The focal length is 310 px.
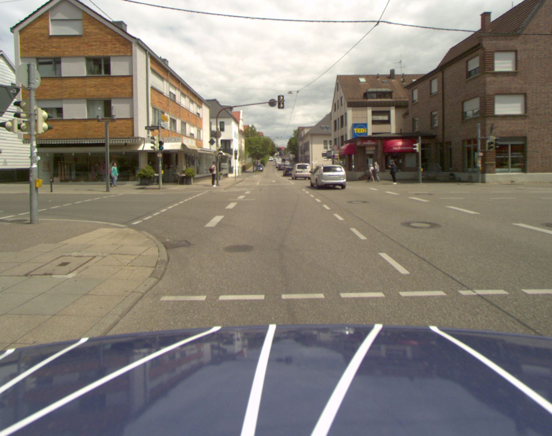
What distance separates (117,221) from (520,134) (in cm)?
2477

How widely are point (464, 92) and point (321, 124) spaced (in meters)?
43.5

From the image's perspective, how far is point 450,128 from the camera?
24929 mm

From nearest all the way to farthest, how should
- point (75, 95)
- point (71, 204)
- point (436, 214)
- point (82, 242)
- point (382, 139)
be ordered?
point (82, 242) → point (436, 214) → point (71, 204) → point (75, 95) → point (382, 139)

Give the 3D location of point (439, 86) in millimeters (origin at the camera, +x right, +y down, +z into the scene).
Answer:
(14272, -11390, 25913)

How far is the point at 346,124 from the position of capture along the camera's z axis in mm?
44120

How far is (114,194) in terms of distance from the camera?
1679cm

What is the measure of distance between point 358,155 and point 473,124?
384 inches

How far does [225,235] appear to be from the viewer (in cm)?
757

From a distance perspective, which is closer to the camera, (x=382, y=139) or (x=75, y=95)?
(x=75, y=95)

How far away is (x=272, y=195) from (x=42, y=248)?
1122 cm

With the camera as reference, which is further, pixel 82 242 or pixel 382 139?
pixel 382 139

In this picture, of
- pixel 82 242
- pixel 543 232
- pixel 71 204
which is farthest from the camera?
pixel 71 204

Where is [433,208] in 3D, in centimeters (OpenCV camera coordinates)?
(549, -38, 1105)

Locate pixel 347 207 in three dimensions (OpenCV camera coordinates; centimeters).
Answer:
(261, -44, 1158)

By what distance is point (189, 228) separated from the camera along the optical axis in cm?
839

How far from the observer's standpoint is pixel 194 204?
12.6 m

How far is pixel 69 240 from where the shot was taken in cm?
668

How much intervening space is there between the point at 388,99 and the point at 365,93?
10.3ft

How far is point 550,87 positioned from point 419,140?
945 centimetres

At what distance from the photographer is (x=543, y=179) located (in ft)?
69.3

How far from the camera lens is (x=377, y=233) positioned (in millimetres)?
7480

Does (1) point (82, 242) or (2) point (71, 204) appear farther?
(2) point (71, 204)
